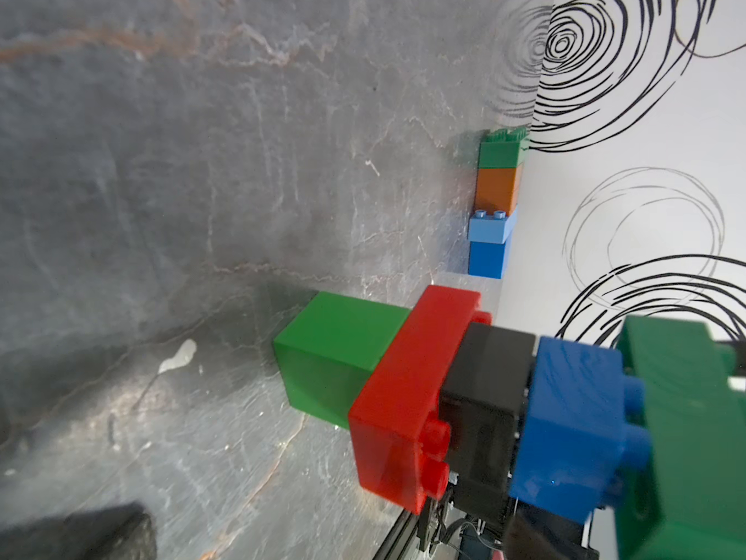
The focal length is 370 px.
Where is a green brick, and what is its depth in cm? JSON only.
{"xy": [329, 347], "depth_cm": 12.0}
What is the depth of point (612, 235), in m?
0.587
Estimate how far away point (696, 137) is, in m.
0.526
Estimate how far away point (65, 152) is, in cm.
6.6
